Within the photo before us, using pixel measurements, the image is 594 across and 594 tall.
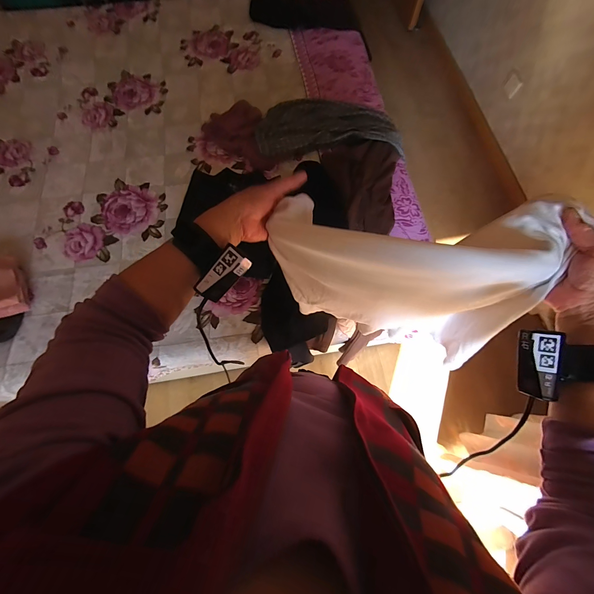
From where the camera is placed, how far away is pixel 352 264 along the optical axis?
387 mm

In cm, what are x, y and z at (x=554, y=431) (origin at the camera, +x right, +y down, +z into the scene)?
(25.5, 13.3, 28.6)

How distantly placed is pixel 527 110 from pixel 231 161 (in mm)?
1513

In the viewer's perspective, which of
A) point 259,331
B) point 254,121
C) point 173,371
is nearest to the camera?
point 259,331

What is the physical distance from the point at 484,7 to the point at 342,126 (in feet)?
4.66

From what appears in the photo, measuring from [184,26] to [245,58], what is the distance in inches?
15.55

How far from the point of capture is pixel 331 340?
90.0cm

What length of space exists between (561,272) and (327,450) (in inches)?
12.20

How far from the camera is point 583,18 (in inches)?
46.27

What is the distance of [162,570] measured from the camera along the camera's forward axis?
0.13 meters

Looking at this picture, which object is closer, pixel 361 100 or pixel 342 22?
pixel 361 100

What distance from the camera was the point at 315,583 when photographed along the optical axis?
0.14 m

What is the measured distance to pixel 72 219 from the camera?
1005mm

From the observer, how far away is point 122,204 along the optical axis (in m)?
1.02

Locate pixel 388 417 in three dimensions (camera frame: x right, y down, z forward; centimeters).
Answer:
(11.8, 15.5, 37.1)

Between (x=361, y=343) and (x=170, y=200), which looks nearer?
(x=361, y=343)

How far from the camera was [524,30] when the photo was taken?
140.5 centimetres

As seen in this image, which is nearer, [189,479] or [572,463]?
[189,479]

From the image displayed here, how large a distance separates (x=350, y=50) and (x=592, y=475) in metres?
1.59

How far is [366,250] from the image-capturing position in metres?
0.37

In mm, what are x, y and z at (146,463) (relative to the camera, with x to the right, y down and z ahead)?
(-92, 101, 177)

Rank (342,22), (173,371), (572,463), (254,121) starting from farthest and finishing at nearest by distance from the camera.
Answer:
(342,22), (254,121), (173,371), (572,463)

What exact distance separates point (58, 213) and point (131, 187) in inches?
10.25
